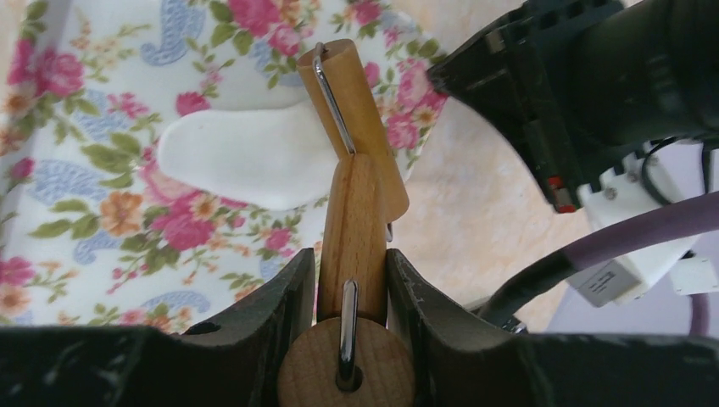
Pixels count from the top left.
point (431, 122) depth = 27.6 cm
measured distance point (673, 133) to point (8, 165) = 27.7 cm
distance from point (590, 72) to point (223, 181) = 18.8 cm
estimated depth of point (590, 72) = 15.2 cm
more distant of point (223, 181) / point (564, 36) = point (223, 181)
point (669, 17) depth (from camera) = 12.8 cm
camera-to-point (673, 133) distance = 14.3 cm
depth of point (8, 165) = 15.8 cm
